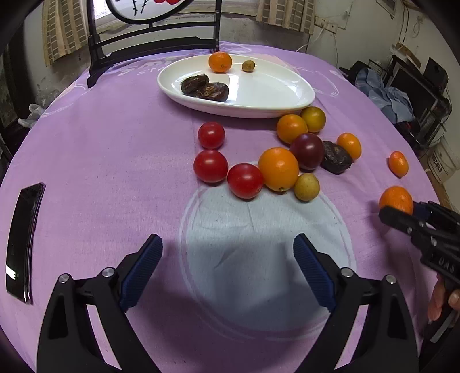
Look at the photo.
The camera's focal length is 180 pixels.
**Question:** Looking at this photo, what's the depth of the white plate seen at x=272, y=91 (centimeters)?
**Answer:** Roughly 26.5 cm.

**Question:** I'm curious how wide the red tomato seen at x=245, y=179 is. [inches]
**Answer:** Roughly 1.2 in.

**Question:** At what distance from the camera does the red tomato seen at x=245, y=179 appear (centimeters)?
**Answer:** Roughly 13.8 cm.

